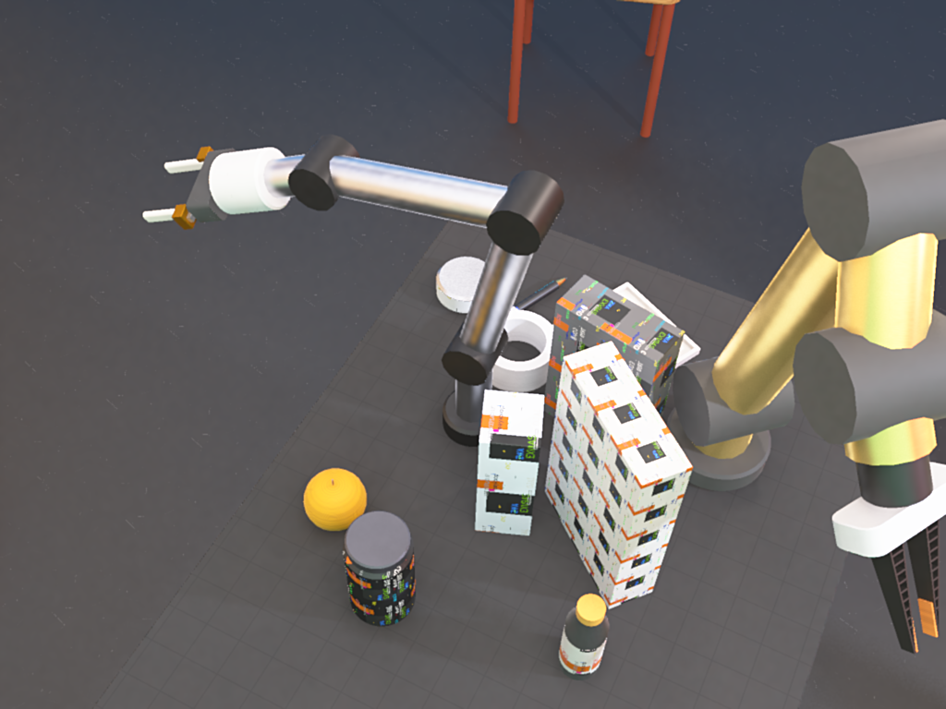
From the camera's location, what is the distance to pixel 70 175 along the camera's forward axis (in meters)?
2.975

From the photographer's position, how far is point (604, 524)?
47.86 inches

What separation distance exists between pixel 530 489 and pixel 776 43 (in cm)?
257.4

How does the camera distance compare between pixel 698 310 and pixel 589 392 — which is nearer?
pixel 589 392

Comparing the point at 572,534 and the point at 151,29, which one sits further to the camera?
the point at 151,29

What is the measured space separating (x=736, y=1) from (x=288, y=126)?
1520mm

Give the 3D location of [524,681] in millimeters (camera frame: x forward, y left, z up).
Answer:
(1235, -57, -367)

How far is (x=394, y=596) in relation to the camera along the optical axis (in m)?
1.216

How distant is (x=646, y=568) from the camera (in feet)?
4.080

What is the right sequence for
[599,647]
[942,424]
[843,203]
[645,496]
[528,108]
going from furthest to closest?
1. [528,108]
2. [942,424]
3. [599,647]
4. [645,496]
5. [843,203]

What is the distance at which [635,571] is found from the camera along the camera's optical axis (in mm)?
1238

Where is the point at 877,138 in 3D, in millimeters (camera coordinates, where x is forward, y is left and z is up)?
(916, -336, 180)

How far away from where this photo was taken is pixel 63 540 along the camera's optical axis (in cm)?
229.0

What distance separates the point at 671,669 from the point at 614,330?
391mm

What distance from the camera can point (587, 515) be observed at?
1.263 meters

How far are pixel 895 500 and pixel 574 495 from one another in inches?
15.70

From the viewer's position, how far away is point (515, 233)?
110.3 centimetres
